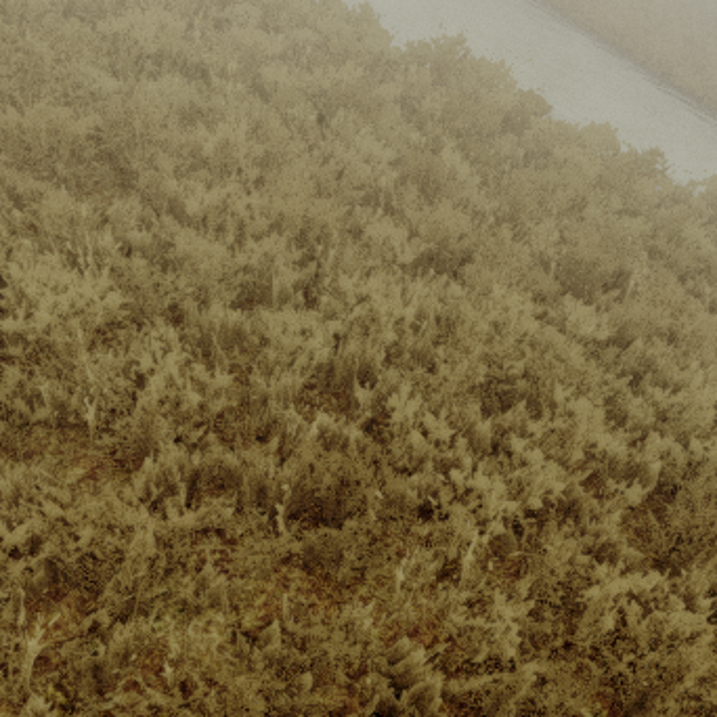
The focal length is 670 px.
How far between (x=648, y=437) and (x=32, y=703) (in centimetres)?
437

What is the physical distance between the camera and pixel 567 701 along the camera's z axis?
2922 millimetres

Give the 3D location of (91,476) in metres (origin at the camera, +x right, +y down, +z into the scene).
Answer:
(-1.43, 0.67, 3.83)

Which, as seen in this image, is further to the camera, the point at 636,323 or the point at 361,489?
the point at 636,323

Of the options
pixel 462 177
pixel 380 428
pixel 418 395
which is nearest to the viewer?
pixel 418 395

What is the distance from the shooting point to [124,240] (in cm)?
519

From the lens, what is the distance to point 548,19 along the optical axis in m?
18.8

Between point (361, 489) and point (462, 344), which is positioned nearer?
point (361, 489)

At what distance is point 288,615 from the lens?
3.25 m

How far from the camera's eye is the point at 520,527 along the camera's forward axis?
4.31m

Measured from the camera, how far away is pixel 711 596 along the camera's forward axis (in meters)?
4.00

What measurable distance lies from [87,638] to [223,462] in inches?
52.2

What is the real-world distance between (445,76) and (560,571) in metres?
8.66

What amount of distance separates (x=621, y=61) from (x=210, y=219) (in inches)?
635

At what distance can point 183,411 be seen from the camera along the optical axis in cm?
393

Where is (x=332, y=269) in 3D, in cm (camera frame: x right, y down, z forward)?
(-17, -68, 576)

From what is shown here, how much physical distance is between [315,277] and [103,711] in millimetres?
3878

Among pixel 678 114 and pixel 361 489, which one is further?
pixel 678 114

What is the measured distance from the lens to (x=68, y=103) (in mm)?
6505

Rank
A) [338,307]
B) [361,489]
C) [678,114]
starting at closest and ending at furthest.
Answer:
[361,489], [338,307], [678,114]

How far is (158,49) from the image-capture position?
801cm

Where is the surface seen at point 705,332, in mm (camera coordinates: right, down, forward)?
(3352, -250, 6196)

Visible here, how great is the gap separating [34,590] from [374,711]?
1.68m
